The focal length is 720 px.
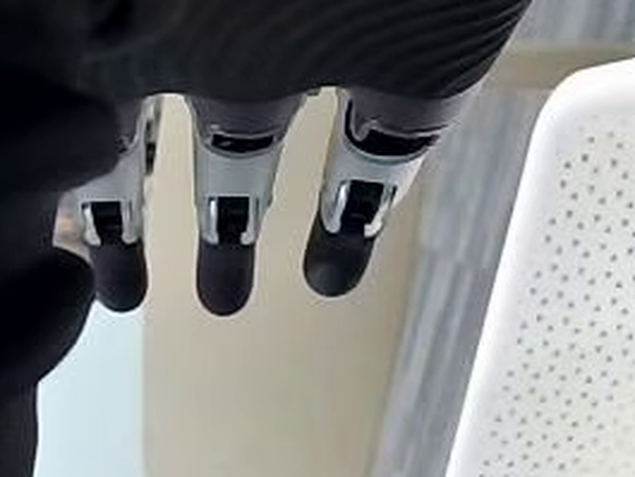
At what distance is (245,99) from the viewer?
85 millimetres

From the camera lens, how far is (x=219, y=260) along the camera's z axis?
0.183 metres

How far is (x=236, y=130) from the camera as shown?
0.129 meters

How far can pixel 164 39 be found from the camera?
69 millimetres

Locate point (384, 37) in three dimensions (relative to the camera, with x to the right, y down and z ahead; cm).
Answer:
(0.6, -2.0, 8.2)

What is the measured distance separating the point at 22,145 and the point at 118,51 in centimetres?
1.5

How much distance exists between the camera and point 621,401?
0.474m

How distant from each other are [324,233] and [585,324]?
13.44 inches

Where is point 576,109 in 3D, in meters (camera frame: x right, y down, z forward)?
(0.135, -0.065, 0.434)

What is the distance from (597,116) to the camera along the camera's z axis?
0.433 m

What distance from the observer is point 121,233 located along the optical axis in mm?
156

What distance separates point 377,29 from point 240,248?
0.349 ft

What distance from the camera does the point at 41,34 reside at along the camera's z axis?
0.049 metres

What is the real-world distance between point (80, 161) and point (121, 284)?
11.6 cm

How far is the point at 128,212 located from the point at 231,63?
81 mm

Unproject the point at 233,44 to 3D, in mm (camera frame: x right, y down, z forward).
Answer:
(-8, -18, 75)

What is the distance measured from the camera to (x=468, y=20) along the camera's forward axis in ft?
0.276
